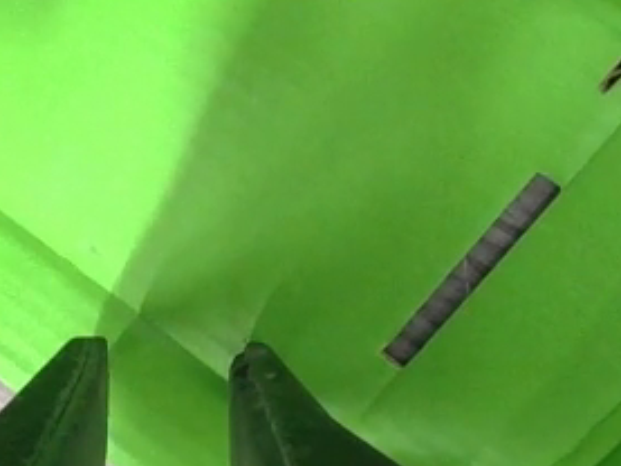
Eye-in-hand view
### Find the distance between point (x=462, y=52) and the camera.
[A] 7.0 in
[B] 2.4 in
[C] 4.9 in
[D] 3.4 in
[C] 4.9 in

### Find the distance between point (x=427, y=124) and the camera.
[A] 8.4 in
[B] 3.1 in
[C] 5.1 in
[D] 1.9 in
[C] 5.1 in

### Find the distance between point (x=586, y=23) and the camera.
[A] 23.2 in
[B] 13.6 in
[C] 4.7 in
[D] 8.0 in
[C] 4.7 in

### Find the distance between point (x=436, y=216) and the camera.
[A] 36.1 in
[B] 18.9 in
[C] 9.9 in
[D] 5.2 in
[D] 5.2 in

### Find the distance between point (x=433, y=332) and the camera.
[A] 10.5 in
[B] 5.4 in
[B] 5.4 in

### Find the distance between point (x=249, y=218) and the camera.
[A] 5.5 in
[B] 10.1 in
[A] 5.5 in

